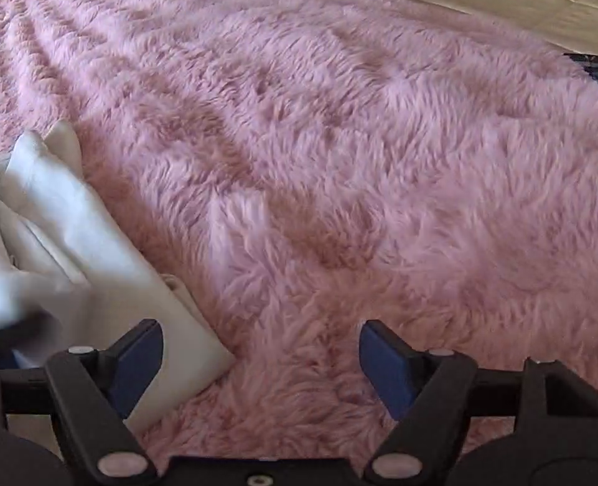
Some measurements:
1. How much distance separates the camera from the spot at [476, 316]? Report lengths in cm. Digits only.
16.1
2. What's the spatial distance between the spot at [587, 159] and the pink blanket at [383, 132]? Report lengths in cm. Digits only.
10.7
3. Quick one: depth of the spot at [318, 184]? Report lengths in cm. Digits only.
23.2
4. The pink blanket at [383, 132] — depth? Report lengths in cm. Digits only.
23.7
